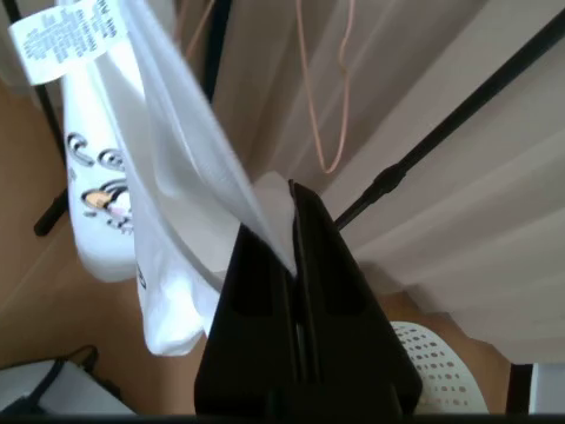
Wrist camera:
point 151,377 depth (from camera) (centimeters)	113
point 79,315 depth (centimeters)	114
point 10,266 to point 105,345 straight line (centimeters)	39
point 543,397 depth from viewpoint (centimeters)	133
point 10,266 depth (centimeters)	113
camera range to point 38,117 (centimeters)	135
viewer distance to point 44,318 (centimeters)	111
